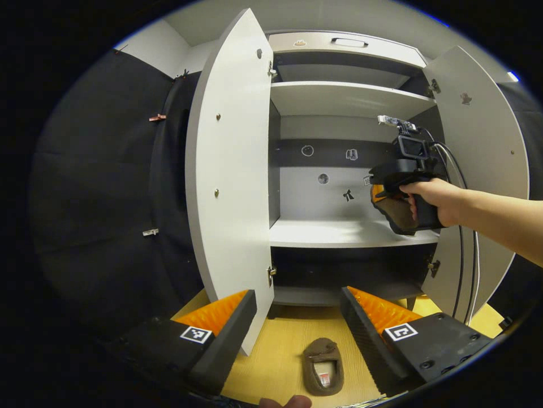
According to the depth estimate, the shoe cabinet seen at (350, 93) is 38.9 centimeters from the camera.
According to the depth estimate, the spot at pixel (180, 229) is 91.7 centimeters from the camera.
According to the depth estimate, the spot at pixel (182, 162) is 87.3 centimeters from the camera.
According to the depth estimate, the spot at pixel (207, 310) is 10.5 centimeters from the camera.
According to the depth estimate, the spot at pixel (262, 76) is 30.7 centimeters from the camera.
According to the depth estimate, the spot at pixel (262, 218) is 36.6 centimeters from the camera.
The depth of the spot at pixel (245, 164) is 27.4 centimeters.
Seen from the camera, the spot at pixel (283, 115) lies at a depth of 61.7 centimeters.
